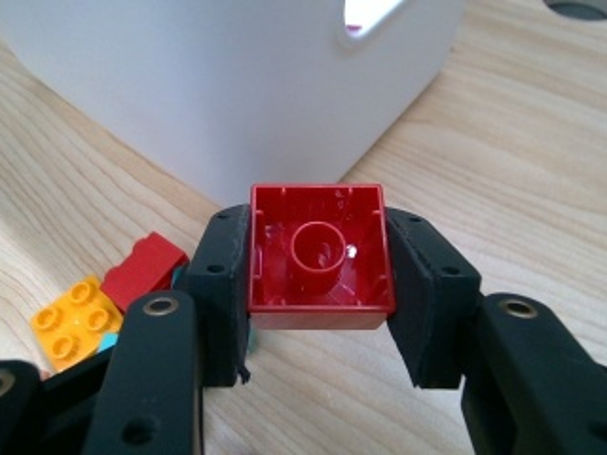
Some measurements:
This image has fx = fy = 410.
- Find the depth of the white bin located at (213, 78). Report lengths in inches. Leave out the unit.
= 4.5
- How far back from the lens is the red brick located at (317, 249) in inches? Leave out the unit.
= 3.9
- Which has the larger depth value, the spot at (50, 313) or the spot at (408, 190)?
= spot at (408, 190)
- How far back from the lens is the spot at (505, 241) in inches? Leave out the unit.
= 7.4
- Depth of the spot at (6, 296) from the viewer in inches? Leave out the unit.
= 7.6
- Compare the spot at (300, 416) with the spot at (588, 192): which one is closer to the camera?
= spot at (300, 416)
- Distance from camera to the spot at (583, 319): does it exceed 10 in?
= no
